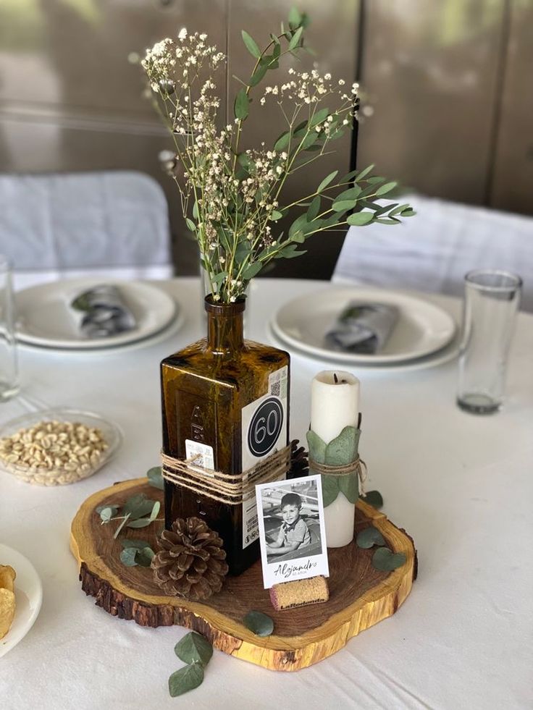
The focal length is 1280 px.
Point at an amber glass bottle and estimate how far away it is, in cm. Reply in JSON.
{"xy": [224, 422], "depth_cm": 106.4}
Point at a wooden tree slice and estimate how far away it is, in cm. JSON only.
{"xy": [244, 591], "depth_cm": 109.6}
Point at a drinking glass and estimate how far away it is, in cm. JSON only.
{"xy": [486, 339], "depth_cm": 148.9}
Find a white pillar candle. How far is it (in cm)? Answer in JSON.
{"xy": [328, 428], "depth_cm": 111.6}
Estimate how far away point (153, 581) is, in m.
1.10
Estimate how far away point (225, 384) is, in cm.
105.3
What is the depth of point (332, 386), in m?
1.10
